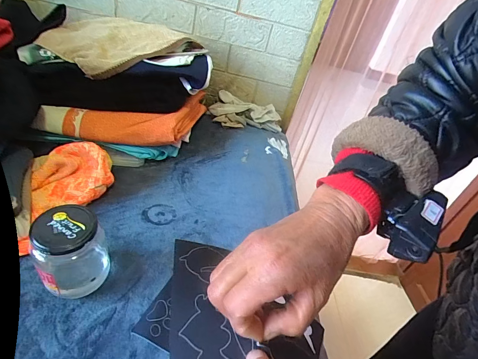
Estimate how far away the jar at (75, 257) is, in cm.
38.9
